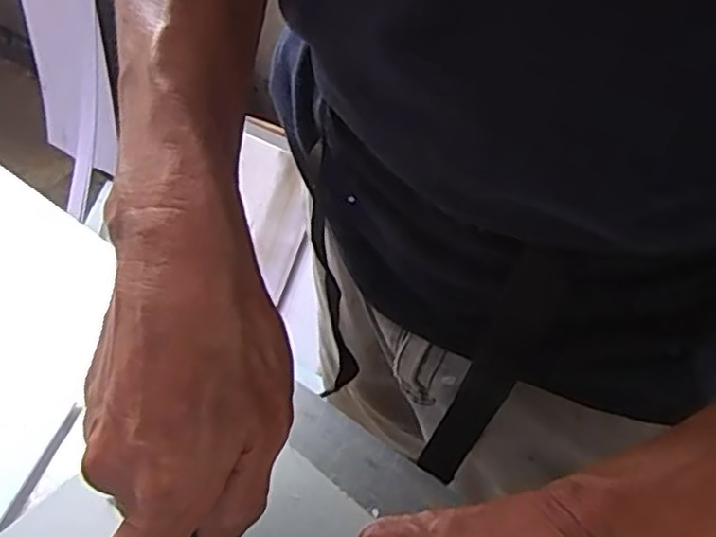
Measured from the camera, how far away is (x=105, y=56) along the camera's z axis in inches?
59.66

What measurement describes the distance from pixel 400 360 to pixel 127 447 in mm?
223

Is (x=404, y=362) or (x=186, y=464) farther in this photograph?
(x=404, y=362)

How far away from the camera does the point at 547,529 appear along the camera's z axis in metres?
0.239

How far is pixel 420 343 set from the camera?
0.412 meters

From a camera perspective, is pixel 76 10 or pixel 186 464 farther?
pixel 76 10

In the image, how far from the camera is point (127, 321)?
228 mm

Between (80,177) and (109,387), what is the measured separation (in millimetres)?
1373

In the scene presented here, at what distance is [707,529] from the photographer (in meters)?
0.232

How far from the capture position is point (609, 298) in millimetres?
321

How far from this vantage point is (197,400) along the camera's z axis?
0.715 feet

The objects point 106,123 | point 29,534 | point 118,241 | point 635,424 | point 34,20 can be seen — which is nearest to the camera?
point 118,241

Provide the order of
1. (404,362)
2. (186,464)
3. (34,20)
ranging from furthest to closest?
(34,20) → (404,362) → (186,464)

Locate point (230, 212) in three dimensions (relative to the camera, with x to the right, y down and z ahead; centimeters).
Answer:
(-4.3, -1.9, 23.1)

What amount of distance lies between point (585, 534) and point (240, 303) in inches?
5.71

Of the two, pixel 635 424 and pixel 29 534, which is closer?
pixel 29 534

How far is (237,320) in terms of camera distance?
0.736ft

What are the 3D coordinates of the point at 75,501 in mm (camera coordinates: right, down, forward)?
(-131, 108, 307)

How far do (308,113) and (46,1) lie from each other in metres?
1.545

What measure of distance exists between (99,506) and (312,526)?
0.326ft

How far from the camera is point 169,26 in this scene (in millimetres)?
247

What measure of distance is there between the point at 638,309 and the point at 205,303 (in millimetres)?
206

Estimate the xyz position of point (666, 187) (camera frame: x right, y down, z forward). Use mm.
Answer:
(112, -29, 255)
